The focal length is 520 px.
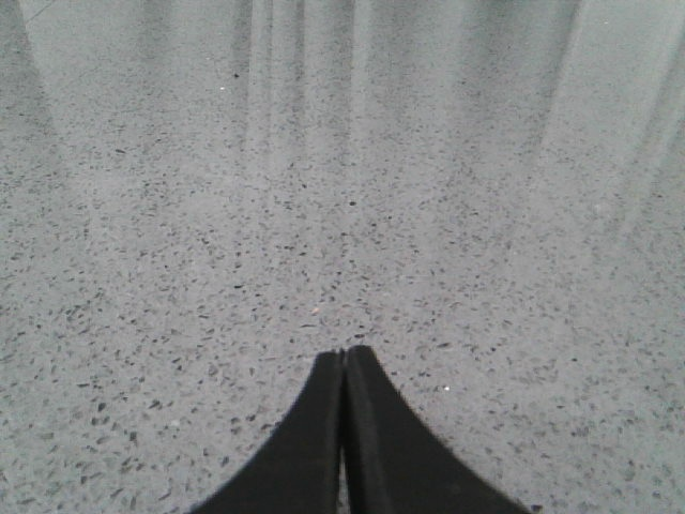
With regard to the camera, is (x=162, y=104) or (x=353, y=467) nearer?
(x=353, y=467)

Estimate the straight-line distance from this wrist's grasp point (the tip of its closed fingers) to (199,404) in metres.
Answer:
0.059

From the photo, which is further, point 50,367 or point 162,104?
point 162,104

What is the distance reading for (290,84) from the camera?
0.355m

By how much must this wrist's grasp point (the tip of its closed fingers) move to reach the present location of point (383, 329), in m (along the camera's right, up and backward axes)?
(0.012, 0.003, -0.063)

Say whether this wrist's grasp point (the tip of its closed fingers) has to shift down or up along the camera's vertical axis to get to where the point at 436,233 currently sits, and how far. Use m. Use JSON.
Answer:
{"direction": "up", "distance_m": 0.037}

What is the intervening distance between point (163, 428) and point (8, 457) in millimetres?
39

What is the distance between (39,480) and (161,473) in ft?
0.100

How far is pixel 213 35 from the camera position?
0.430 metres

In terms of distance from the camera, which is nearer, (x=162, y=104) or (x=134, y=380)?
(x=134, y=380)

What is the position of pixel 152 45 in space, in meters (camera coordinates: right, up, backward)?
(-0.149, 0.154, -0.406)

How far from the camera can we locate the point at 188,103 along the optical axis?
324 millimetres

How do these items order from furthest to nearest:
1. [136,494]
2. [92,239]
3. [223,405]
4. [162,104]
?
1. [162,104]
2. [92,239]
3. [223,405]
4. [136,494]

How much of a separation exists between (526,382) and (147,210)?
0.169 meters

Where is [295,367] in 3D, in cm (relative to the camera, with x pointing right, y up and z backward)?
(-1.6, -3.9, -16.6)

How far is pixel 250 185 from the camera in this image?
0.825ft

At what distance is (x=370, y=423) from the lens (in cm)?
8.3

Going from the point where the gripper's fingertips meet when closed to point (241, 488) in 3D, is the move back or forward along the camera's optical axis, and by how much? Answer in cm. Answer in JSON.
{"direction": "back", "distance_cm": 5.1}

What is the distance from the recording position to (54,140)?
28.0 centimetres

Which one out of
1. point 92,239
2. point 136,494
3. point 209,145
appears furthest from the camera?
point 209,145

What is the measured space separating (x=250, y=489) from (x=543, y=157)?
0.260m

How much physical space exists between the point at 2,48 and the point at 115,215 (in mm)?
259

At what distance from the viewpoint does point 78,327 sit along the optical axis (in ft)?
0.581

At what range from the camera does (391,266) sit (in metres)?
0.208

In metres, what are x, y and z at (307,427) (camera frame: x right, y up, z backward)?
(-0.006, -0.028, -0.082)

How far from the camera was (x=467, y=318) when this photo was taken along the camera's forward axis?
186 millimetres

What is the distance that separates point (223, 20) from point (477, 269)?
36.6 centimetres
